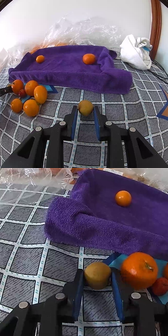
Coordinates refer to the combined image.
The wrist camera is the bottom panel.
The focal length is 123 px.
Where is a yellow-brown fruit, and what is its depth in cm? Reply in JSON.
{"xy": [97, 276], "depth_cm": 10.8}
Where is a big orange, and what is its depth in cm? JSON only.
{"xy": [139, 270], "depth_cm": 11.2}
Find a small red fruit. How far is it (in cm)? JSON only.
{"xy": [160, 286], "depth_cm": 12.3}
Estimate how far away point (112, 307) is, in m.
0.11
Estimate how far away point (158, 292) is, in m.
0.12
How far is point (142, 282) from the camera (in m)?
0.11
